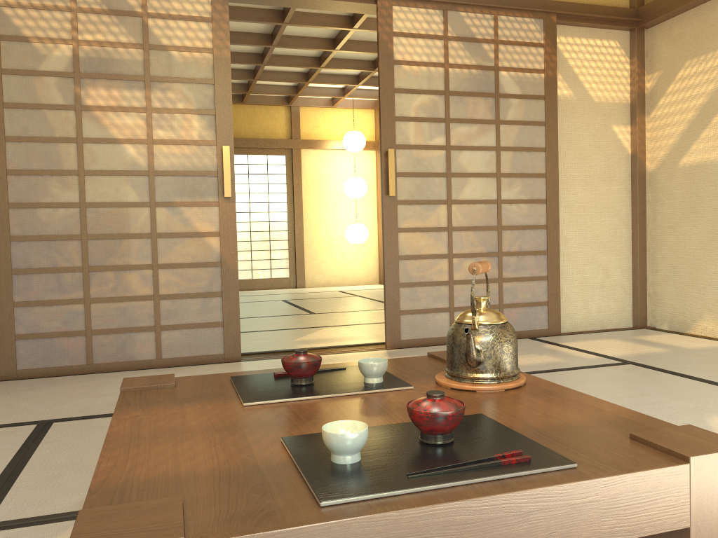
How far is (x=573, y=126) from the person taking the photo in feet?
14.9

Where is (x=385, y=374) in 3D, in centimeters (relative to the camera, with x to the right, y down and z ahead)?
(7, 27, 161)

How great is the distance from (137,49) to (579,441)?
3364 millimetres

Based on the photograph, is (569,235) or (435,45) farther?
(569,235)

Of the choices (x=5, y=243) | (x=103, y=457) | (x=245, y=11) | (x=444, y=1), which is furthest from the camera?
(x=245, y=11)

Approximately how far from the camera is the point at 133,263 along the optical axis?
3.58 meters

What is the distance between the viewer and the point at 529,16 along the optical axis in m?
4.28

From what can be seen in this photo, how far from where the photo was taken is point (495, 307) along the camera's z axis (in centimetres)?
428

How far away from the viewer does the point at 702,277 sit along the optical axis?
13.9 ft

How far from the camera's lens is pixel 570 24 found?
176 inches

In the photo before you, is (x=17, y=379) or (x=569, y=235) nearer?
(x=17, y=379)

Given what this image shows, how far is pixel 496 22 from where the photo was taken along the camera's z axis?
421 cm

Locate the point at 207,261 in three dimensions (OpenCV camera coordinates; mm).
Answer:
(-904, -44, 3703)

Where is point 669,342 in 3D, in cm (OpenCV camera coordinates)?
(197, 47, 396)

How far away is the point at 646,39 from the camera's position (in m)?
4.62

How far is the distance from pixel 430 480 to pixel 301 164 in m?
9.32

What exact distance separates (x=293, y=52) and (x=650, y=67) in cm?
432

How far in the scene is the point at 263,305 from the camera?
286 inches

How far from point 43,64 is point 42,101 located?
0.21 m

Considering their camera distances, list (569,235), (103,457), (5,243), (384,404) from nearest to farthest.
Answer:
(103,457) < (384,404) < (5,243) < (569,235)

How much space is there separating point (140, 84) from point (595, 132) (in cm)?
317

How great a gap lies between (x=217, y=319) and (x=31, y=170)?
1.30 meters

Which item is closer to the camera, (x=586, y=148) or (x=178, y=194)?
(x=178, y=194)
